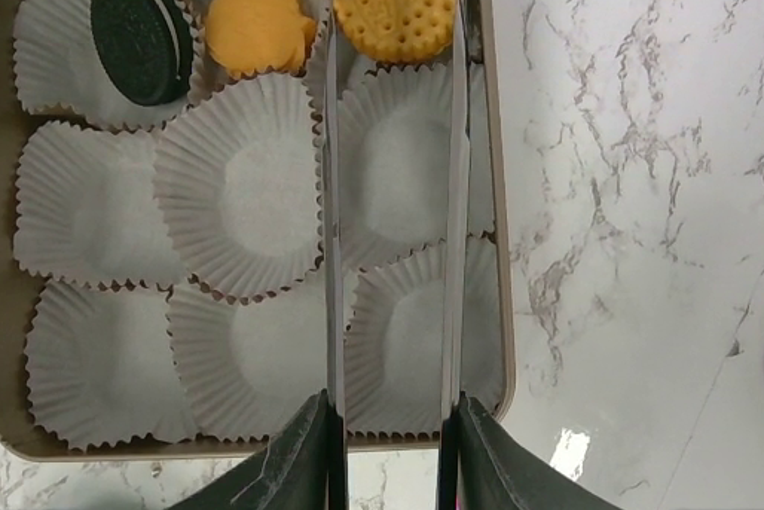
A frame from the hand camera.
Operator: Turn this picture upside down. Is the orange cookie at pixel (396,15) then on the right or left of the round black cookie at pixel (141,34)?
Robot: left
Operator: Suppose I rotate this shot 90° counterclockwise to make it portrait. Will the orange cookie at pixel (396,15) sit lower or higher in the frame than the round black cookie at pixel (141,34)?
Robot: higher
